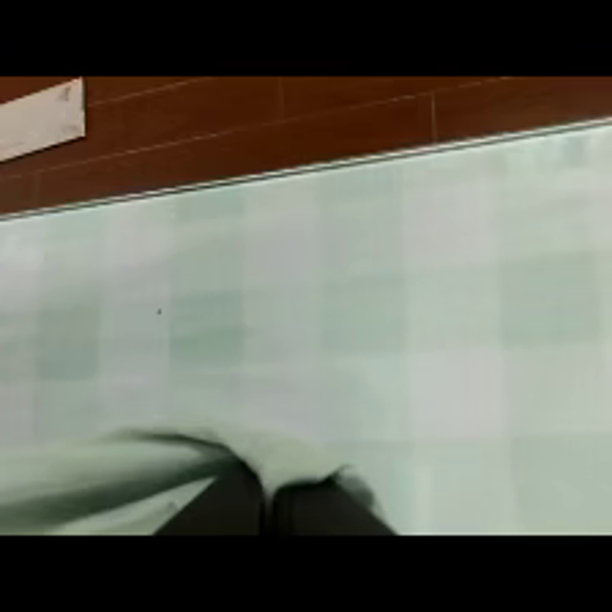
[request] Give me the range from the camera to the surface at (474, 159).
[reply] About 12.0 inches.
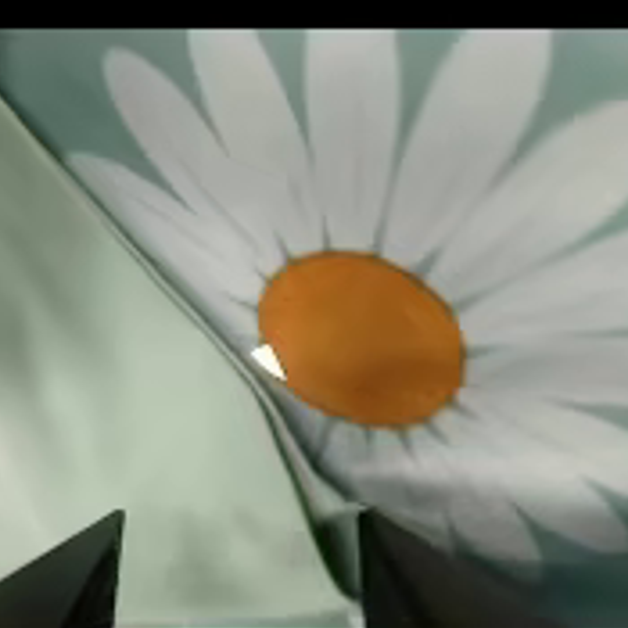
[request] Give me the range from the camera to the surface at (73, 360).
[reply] About 7.0 inches.
